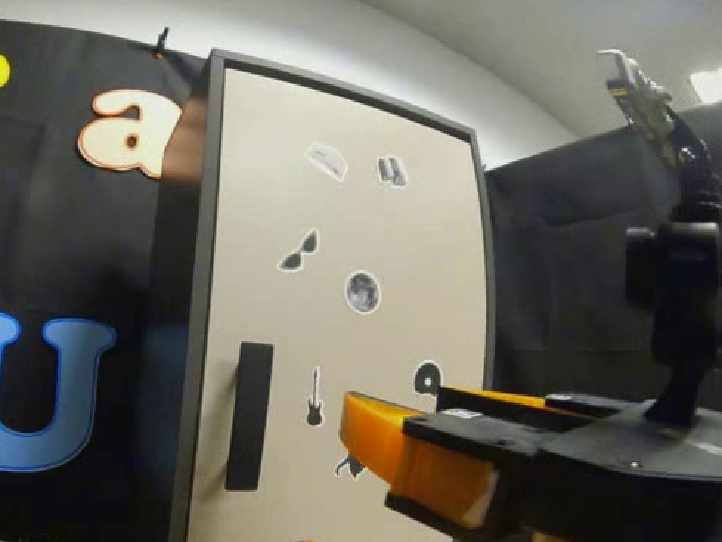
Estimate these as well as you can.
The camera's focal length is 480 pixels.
Find the real distance, not the image one, between pixel (338, 297) and the handle at (248, 415). Tell me briefly. Answer: It comes to 16.5 centimetres.
depth of pixel (217, 3)
Tell me briefly. Answer: It's roughly 112.7 centimetres from the lens.
Locate a cabinet and estimate the distance from the camera (centimeters). Answer: (327, 381), 44.7 centimetres
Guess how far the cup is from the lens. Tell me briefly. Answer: I can't find the cup in this picture.
